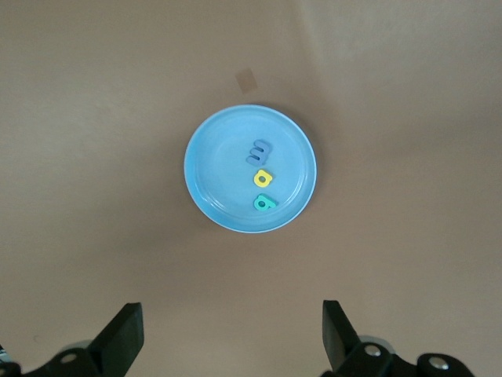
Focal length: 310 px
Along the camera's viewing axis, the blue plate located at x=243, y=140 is 46.0 cm out.
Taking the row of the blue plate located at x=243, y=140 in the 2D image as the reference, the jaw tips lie below it.
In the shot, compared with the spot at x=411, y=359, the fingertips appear higher.
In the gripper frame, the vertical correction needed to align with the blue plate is 11.3 cm up.
